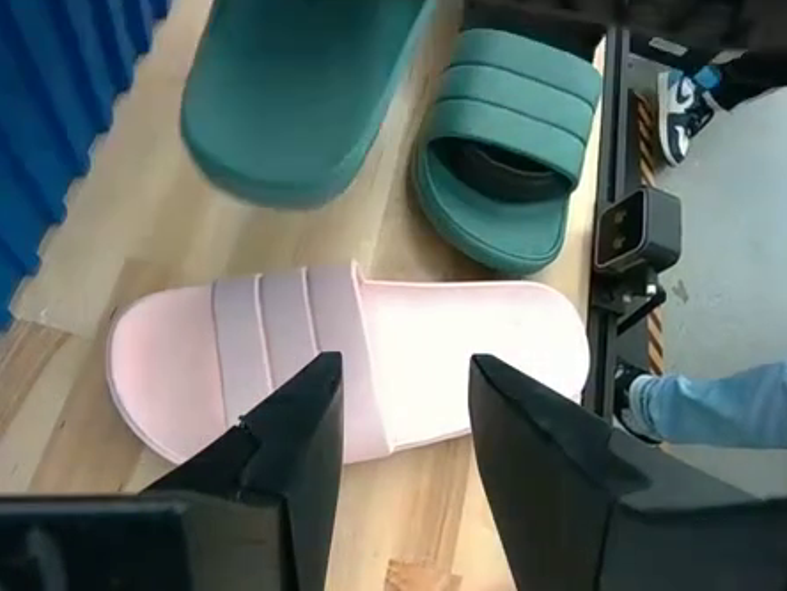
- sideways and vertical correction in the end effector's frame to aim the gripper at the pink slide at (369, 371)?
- left by 0.005 m and down by 0.070 m
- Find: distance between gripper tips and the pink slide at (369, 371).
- 0.146 m
